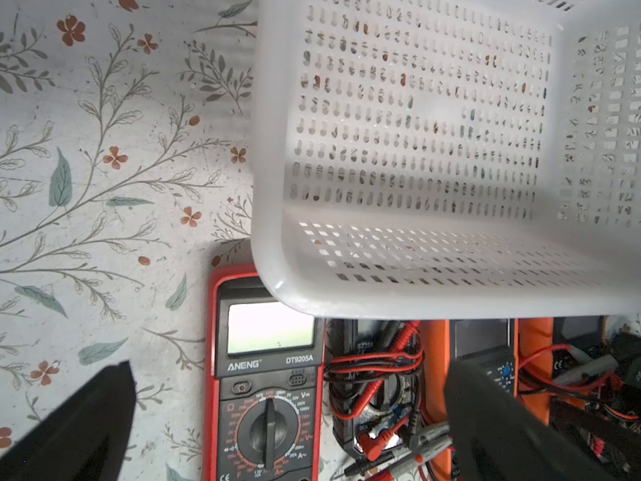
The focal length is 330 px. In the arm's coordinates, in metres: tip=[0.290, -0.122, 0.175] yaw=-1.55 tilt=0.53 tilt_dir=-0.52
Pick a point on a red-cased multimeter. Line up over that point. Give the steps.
Red-cased multimeter: at (267, 342)
Spot straight below the gripper: (224, 265)
Offset right in the picture ~ 0.028 m
Offset up in the picture ~ -0.051 m
Picture right, in the arm's axes = (cos(yaw), sin(yaw)) = (cos(-1.55), sin(-1.55)) = (0.021, -1.000)
Picture up, in the arm's axes = (-sin(yaw), cos(yaw)) = (1.000, 0.021)
Move = offset right * picture right + offset up * picture up = 0.028 * (0.021, -1.000) + (-0.051) * (1.000, 0.021) = (-0.050, -0.029) m
Goal = tip + move = (0.290, -0.122) + (-0.050, -0.029) = (0.240, -0.151) m
Distance to move = sqrt((-0.050)**2 + (-0.029)**2) = 0.058 m
Lined up already (within 0.02 m)? 0.058 >= 0.02, so no
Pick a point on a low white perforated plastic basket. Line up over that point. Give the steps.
Low white perforated plastic basket: at (502, 44)
Spot straight below the gripper: (224, 265)
Offset right in the picture ~ 0.261 m
Offset up in the picture ~ 0.176 m
Picture right, in the arm's axes = (cos(yaw), sin(yaw)) = (cos(-1.55), sin(-1.55)) = (0.021, -1.000)
Picture up, in the arm's axes = (-sin(yaw), cos(yaw)) = (1.000, 0.021)
Move = offset right * picture right + offset up * picture up = 0.261 * (0.021, -1.000) + 0.176 * (1.000, 0.021) = (0.181, -0.257) m
Goal = tip + move = (0.290, -0.122) + (0.181, -0.257) = (0.471, -0.379) m
Distance to move = sqrt(0.181**2 + (-0.257)**2) = 0.314 m
Lined up already (within 0.02 m)? 0.314 >= 0.02, so no
